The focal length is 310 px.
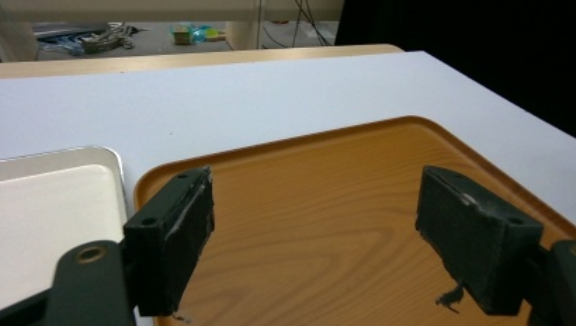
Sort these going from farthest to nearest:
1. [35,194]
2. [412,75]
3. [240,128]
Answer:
[412,75] > [240,128] > [35,194]

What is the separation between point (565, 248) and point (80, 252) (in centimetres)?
10.0

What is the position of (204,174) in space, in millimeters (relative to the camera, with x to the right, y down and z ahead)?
(-25, 4, 93)

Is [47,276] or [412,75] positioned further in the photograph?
[412,75]

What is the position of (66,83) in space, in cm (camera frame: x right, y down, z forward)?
(-28.5, -10.2, 39.4)

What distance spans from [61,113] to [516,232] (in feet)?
1.39

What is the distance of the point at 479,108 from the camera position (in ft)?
1.62

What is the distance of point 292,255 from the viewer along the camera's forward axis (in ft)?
0.81

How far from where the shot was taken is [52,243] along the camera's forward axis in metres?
0.23

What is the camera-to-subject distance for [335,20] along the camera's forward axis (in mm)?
1731

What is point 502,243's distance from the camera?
66 mm

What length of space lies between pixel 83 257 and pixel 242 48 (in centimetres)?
203.3

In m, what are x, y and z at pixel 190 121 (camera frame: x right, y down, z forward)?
(-0.117, -0.050, 0.368)

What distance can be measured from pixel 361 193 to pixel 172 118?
0.24 metres

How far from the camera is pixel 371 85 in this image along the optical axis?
1.662 ft

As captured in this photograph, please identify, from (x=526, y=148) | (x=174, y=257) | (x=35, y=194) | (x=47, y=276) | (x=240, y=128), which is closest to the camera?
(x=174, y=257)

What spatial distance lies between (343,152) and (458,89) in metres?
0.33

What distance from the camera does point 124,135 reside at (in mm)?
334

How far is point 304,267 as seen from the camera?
241 mm

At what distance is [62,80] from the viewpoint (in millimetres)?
396

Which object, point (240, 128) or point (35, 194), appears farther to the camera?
point (240, 128)

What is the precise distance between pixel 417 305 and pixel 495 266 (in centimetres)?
18.9

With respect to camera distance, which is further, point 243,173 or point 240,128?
point 240,128
